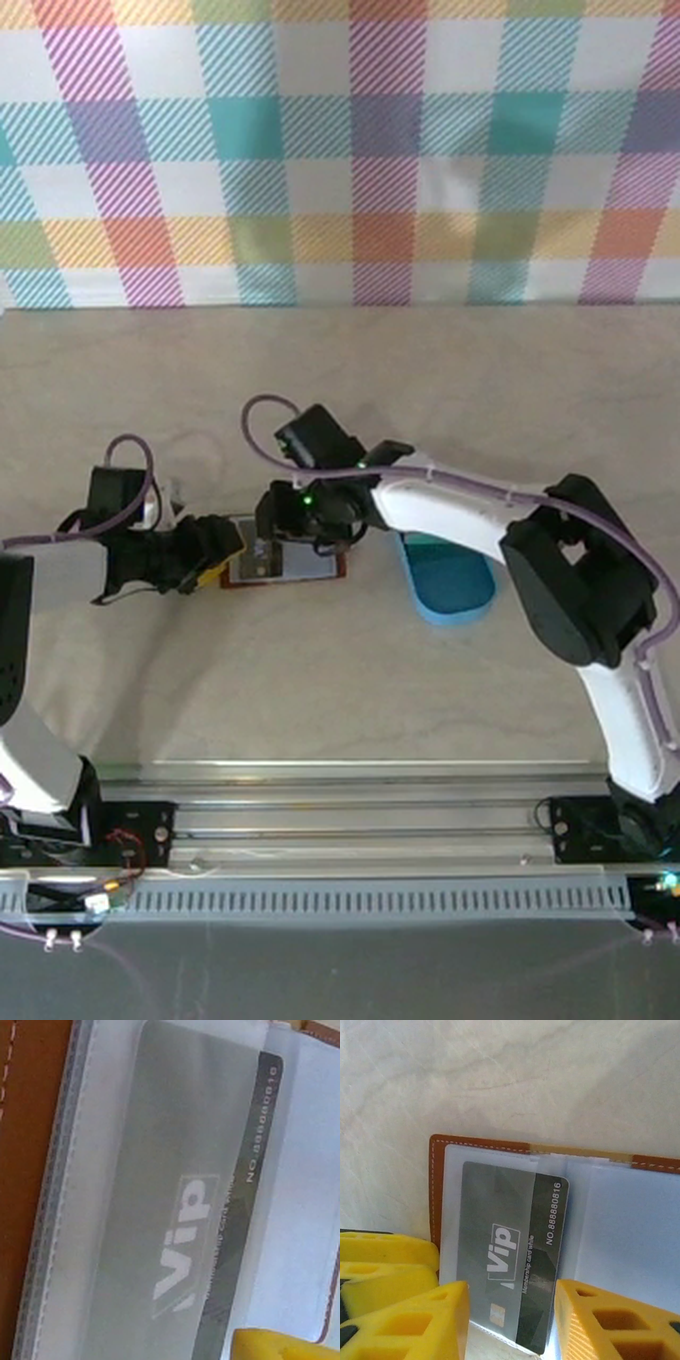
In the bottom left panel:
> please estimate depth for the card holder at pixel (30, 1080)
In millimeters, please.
84 mm
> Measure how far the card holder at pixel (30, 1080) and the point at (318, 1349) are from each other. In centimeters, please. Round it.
6 cm
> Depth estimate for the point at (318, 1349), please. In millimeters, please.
86 mm
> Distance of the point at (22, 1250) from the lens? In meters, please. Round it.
0.09 m
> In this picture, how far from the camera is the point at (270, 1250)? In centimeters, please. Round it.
16 cm
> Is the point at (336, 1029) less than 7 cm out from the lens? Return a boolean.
False
